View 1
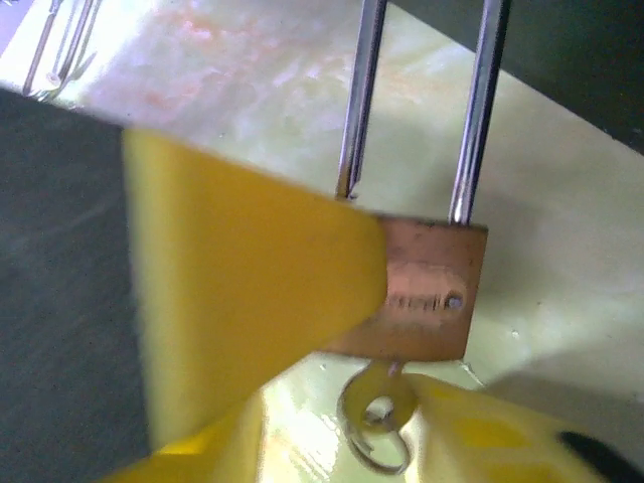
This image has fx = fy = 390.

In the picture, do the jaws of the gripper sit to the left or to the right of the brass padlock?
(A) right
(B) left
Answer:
B
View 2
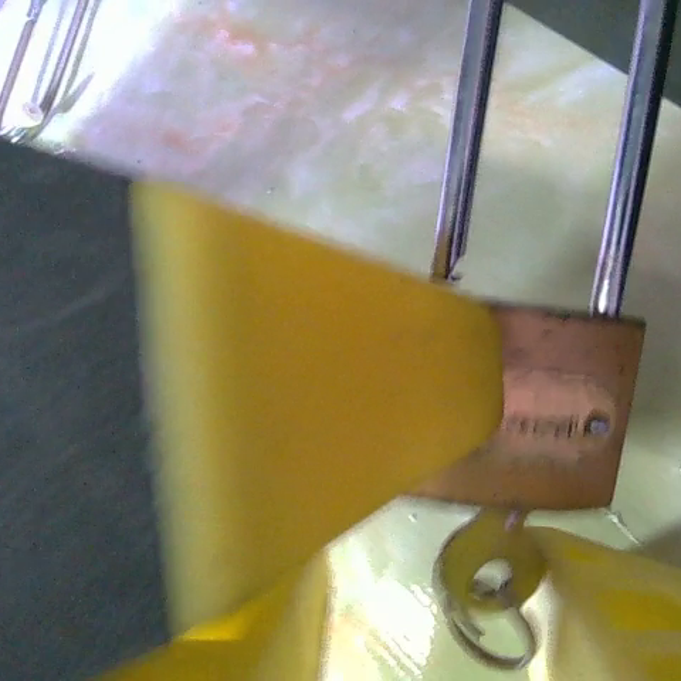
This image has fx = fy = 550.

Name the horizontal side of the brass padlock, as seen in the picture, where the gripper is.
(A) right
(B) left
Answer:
B
